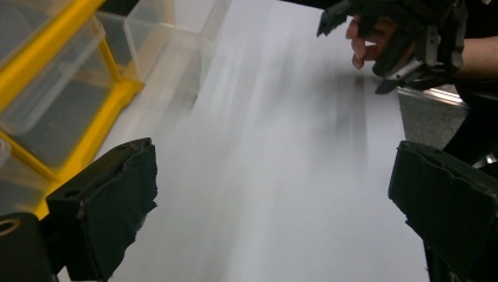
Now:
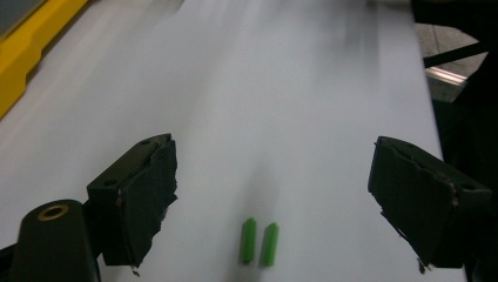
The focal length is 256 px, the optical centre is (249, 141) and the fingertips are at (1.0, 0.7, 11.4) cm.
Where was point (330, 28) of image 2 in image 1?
[323, 111]
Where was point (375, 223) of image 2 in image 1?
out of view
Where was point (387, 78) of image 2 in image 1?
[373, 159]
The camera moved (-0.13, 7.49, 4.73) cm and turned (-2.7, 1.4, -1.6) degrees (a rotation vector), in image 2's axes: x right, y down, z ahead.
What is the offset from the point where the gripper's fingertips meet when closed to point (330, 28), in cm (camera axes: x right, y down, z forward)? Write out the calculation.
In image 1: (323, 111)
Lens distortion: small
Without the rotation = (323, 111) rotated by (2.7, -1.4, 1.6) degrees = (318, 101)
Parallax in y = 101 - 28 = 73 px
Pixels from centre = 101 - 141 = -40 px
Depth = (focal length × move down - pixels from centre × move ahead) / parallax = (256 × 7.49 - (-40) × 4.73) / 73 = (1917.44 - (-189.2)) / 73 = 2106.64 / 73 = 28.9 cm
Right of the camera ≈ 9.3 cm
Down from the camera ≈ -12.8 cm
From the fingertips = (right, down, depth) - fingertips = (9.3, -12.8, 28.9) - (1.0, 0.7, 11.4) = (8.3, -13.5, 17.5) cm
If I closed now, would that point be between the fingertips? no
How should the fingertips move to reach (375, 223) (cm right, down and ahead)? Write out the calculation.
In image 1: out of view, so can't triangulate
Estimated depth ≈ 17.9 cm
Right of the camera = (x - centre x) × depth / focal length = (375 - 249) × 17.9 / 256 = 8.8 cm
Down from the camera = (y - centre y) × depth / focal length = (223 - 141) × 17.9 / 256 = 5.7 cm
From the fingertips = (right, down, depth) - fingertips = (8.8, 5.7, 17.9) - (1.0, 0.7, 11.4) = (7.8, 5.0, 6.5) cm
If I closed now, would that point be between the fingertips? no
